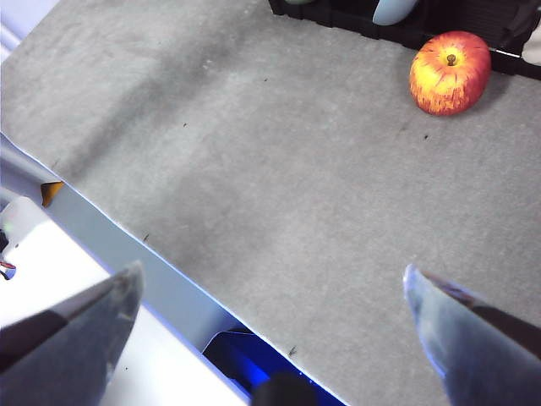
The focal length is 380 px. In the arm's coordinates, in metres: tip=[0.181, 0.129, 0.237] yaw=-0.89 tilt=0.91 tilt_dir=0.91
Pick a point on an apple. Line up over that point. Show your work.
Apple: pixel (450, 72)
Going straight down, the gripper lands at: (348, 357)
Gap right in the image ≈ 0.117 m
Gap up in the image ≈ 0.222 m
Image right, in the arm's axes = (cos(yaw), sin(yaw)) = (cos(-0.89), sin(-0.89)) = (0.629, -0.777)
Image up, in the arm's axes = (-sin(yaw), cos(yaw)) = (0.777, 0.629)
Move = gap right × image right + gap up × image up = 0.117 × (0.629, -0.777) + 0.222 × (0.777, 0.629) = (0.246, 0.049) m
Target = tip + move = (0.181, 0.129) + (0.246, 0.049) = (0.427, 0.178) m
Length of the move = √(0.246² + 0.049²) = 0.251 m
Lined up before the move (within 0.02 m)? 0.251 ≥ 0.02, so no
